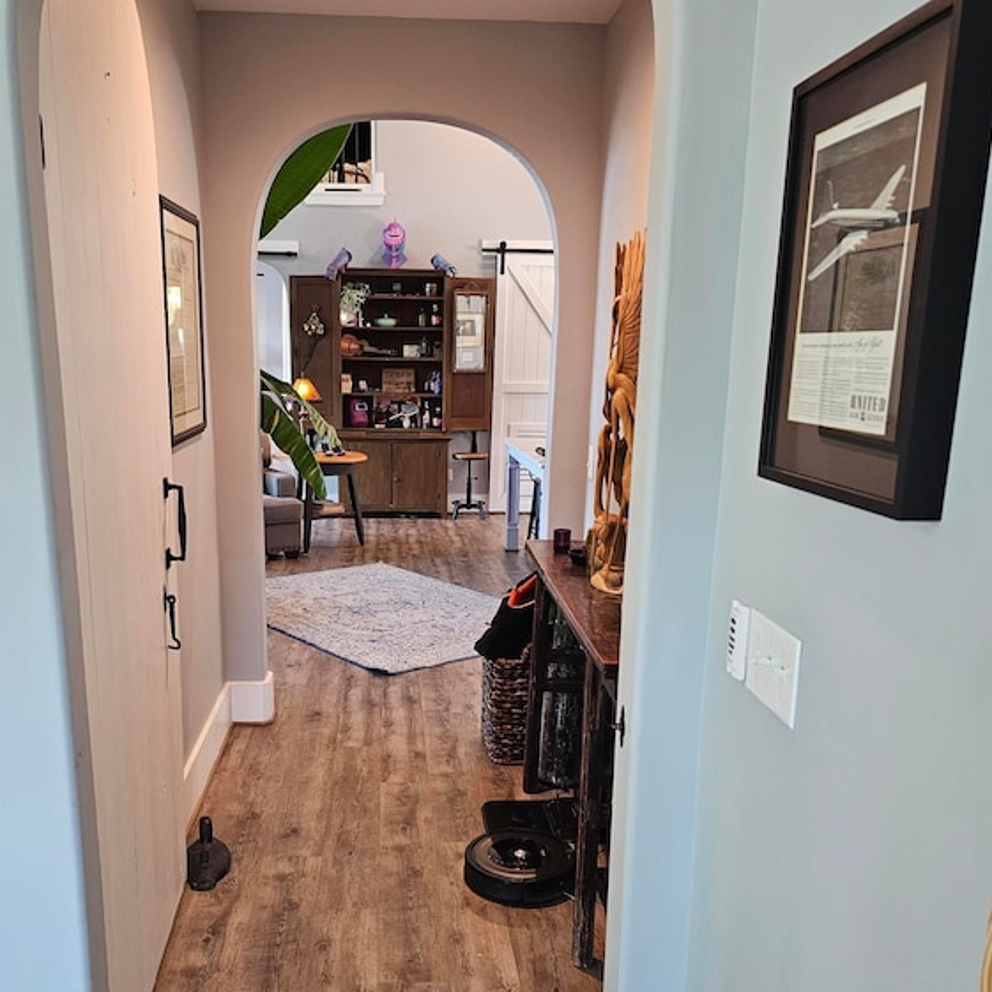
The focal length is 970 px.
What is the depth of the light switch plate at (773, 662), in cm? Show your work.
Endpoints: (753, 610), (792, 728)
Real span ≈ 16.9 cm
Span in the image = √((792 − 753)² + (728 − 610)²) = 124 px
Distance from the camera = focal length × real span ÷ span in the image = 970 × 16.9 ÷ 124 = 132.2 cm
